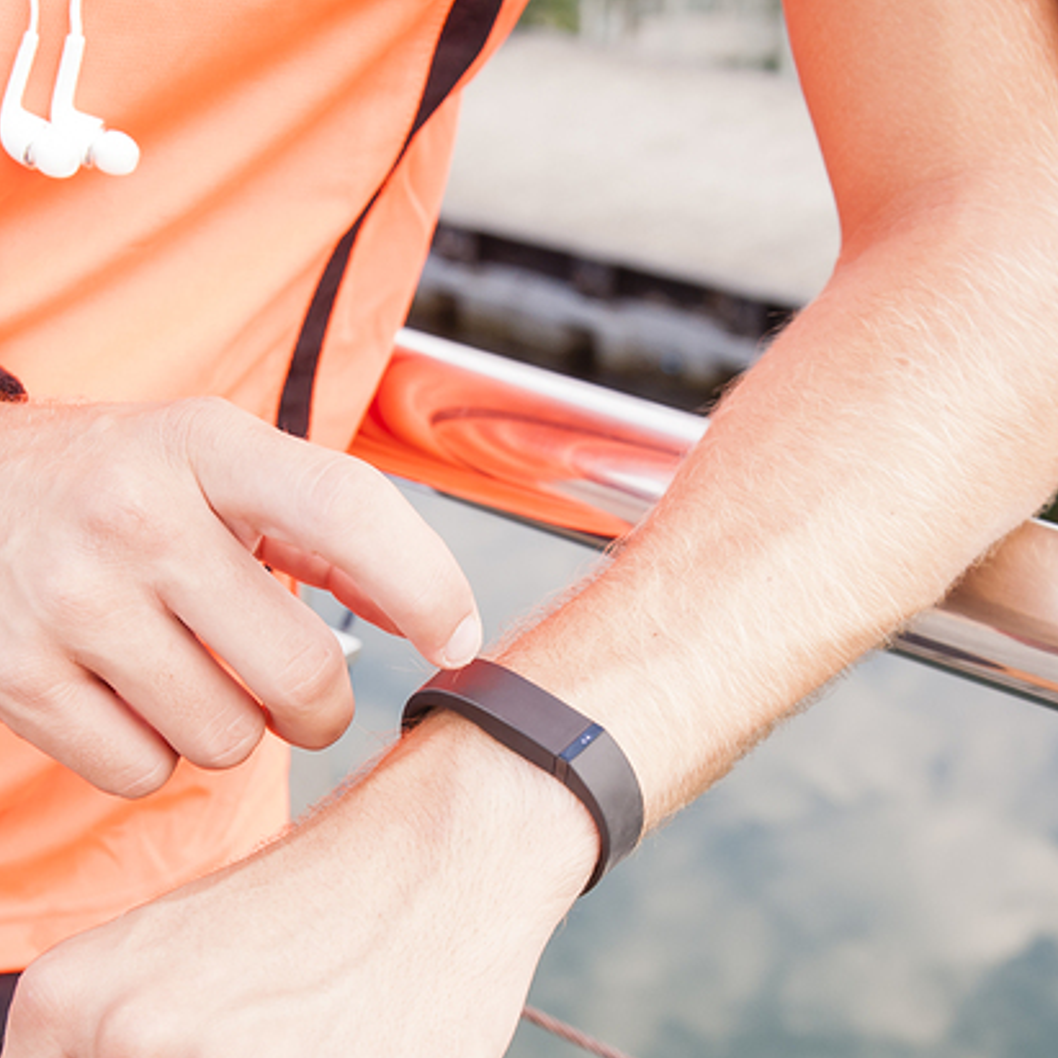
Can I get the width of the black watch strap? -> About 1.6 cm
